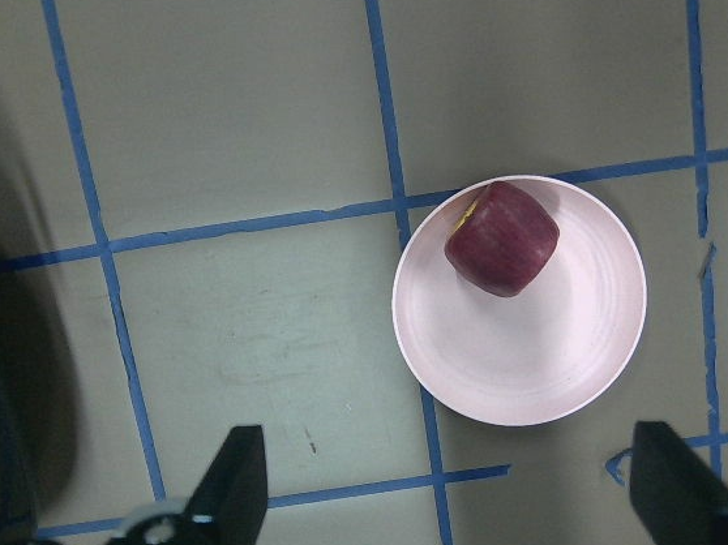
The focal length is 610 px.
Turn this picture through a half turn: is the apple then on the right or left of it?
Answer:
left
Would it be wrong to say the gripper is to the left of the apple in the wrist camera image?
Answer:
no
